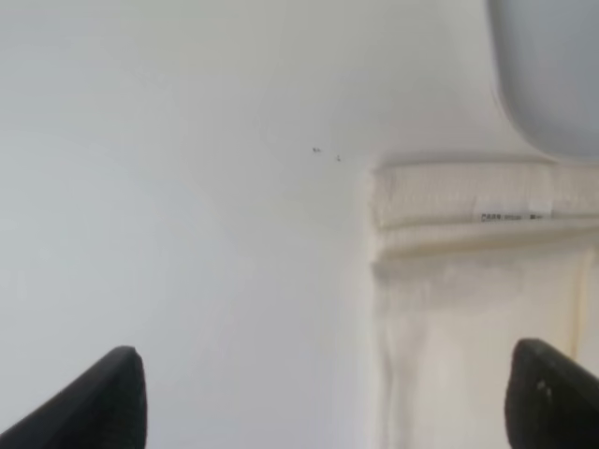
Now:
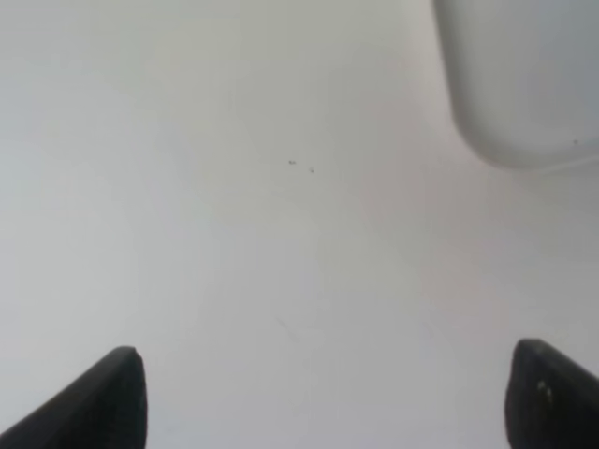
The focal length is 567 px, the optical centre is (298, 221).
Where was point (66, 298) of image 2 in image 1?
[67, 301]
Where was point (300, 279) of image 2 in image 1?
[323, 281]
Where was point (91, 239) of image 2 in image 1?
[93, 236]
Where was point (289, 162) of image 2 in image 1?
[311, 151]
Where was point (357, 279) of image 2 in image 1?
[387, 281]
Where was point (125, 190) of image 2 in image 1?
[130, 182]
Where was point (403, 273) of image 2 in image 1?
[438, 275]
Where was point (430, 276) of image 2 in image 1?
[468, 278]
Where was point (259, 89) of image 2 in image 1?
[278, 69]
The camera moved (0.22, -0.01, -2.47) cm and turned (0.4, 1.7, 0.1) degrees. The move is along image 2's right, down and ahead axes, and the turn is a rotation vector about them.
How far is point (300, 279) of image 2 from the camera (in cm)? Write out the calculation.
Same point in image 1: (323, 281)
Lens distortion: small
Without the rotation = (323, 281) rotated by (-0.4, -1.7, -0.1) degrees = (306, 285)
Parallax in x = 306 - 300 = 6 px, too small to triangulate
Depth by eye ~ 25.0 cm
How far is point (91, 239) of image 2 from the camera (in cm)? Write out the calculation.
Same point in image 1: (93, 236)
Lens distortion: small
Without the rotation = (93, 236) rotated by (-0.4, -1.7, -0.1) degrees = (74, 241)
Parallax in x = 74 - 91 = -17 px
Pixels from centre = 74 - 298 = -224 px
Depth = (focal length * move right - pixels from centre * move ahead) / parallax = (567 * 0.22 - (-224) * (-2.47)) / (-17) = (124.74 - 553.28) / (-17) = -428.54 / (-17) = 25.2 cm
